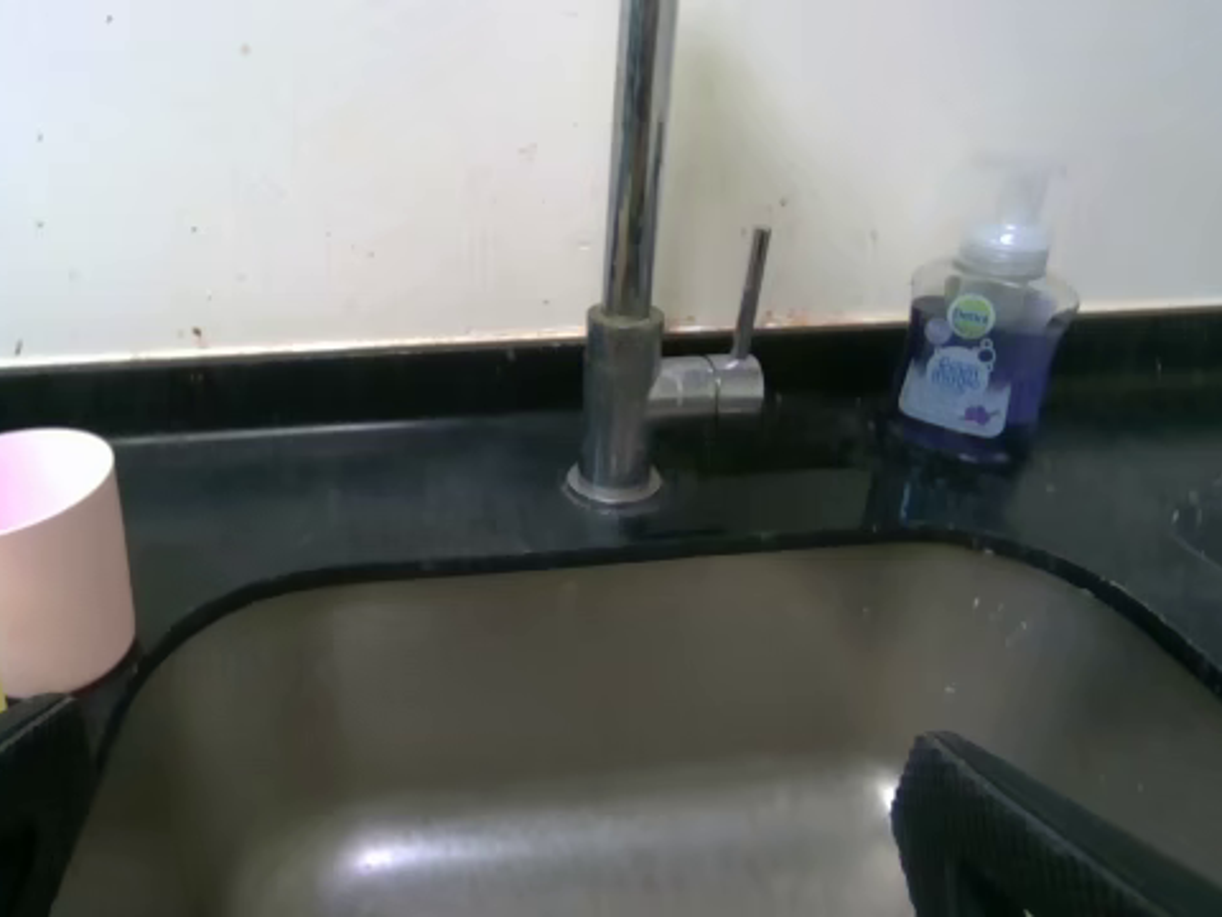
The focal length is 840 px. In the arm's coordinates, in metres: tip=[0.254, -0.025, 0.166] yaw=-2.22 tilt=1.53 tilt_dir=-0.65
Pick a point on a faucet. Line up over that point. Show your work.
Faucet: at (630, 255)
Spot straight below the gripper: below the image
Error right in the image ≈ 0.057 m
Error up in the image ≈ 0.320 m
Image right, in the arm's axes = (cos(yaw), sin(yaw)) = (cos(-2.22), sin(-2.22)) = (-0.605, -0.797)
Image up, in the arm's axes = (-sin(yaw), cos(yaw)) = (0.797, -0.605)
Move = error right * image right + error up * image up = 0.057 * (-0.605, -0.797) + 0.320 * (0.797, -0.605) = (0.221, -0.239) m
Goal = tip + move = (0.254, -0.025) + (0.221, -0.239) = (0.475, -0.264) m
Length of the move = sqrt(0.221^2 + (-0.239)^2) = 0.326 m
Lined up before moving (within 0.02 m)? 0.326 >= 0.02, so no
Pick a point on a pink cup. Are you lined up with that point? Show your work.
Pink cup: at (16, 561)
Spot straight below the gripper: below the image
Error right in the image ≈ -0.167 m
Error up in the image ≈ 0.156 m
Image right, in the arm's axes = (cos(yaw), sin(yaw)) = (cos(-2.22), sin(-2.22)) = (-0.605, -0.797)
Image up, in the arm's axes = (-sin(yaw), cos(yaw)) = (0.797, -0.605)
Move = error right * image right + error up * image up = -0.167 * (-0.605, -0.797) + 0.156 * (0.797, -0.605) = (0.225, 0.039) m
Goal = tip + move = (0.254, -0.025) + (0.225, 0.039) = (0.479, 0.014) m
Length of the move = sqrt(0.225^2 + 0.039^2) = 0.228 m
Lined up (within 0.02 m)? 0.228 >= 0.02, so no
